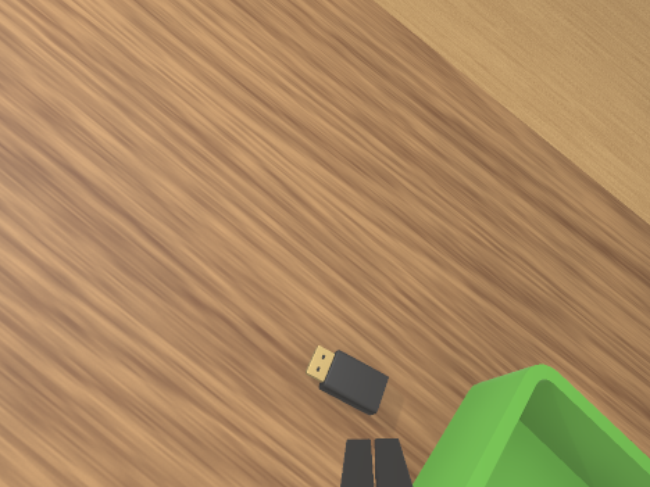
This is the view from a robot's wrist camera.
- nearer to lens (point (521, 93) / the plug at (347, 379)): The plug at (347, 379)
- point (63, 336) camera depth: 8.7 in
- the plug at (347, 379) to point (328, 285) straight line: 2.0 in
- closer to camera (point (460, 56) vs point (434, 351)): Point (434, 351)
